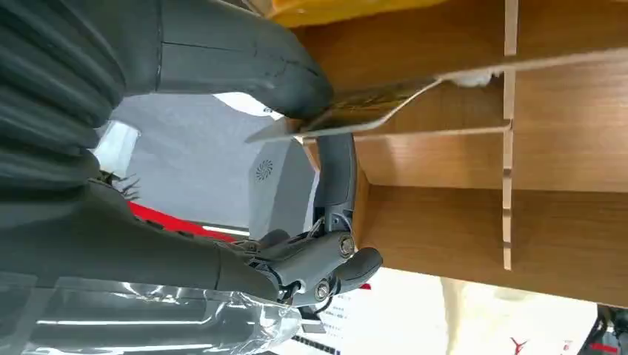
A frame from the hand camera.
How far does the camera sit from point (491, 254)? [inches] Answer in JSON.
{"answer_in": 8.0}
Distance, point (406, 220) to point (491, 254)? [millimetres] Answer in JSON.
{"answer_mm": 61}
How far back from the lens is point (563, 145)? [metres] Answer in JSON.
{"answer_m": 0.174}
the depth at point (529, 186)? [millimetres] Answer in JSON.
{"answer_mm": 206}
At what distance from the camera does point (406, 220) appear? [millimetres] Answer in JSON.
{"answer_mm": 243}
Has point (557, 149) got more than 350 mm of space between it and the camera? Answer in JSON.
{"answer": false}
